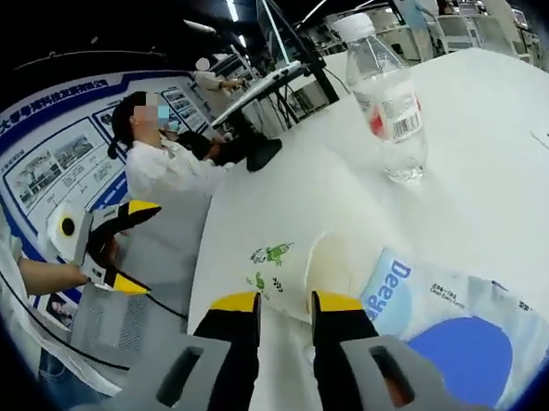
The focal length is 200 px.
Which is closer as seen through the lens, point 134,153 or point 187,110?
point 134,153

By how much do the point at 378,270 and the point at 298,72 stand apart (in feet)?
1.580

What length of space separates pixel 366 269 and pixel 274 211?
0.165 m

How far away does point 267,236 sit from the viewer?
0.261 meters

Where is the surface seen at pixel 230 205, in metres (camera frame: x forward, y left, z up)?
(0.387, 0.087, 0.000)

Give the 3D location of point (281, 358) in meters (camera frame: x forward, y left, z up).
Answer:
(0.135, -0.005, -0.136)

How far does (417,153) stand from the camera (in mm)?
146

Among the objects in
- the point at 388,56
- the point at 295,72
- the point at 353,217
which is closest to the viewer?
the point at 388,56

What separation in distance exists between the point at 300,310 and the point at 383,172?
0.189m

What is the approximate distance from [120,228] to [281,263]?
0.226 m

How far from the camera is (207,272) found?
28.1 cm

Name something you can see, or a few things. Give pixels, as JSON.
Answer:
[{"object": "blue wipes pack", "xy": [458, 327]}, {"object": "water bottle", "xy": [387, 98]}]

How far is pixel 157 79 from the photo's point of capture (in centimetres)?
307.9

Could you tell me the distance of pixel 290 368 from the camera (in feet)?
0.404

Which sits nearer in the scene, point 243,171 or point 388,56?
point 388,56

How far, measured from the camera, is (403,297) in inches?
4.04

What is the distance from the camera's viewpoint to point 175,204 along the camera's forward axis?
40.7 cm

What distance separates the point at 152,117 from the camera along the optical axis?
0.621 meters
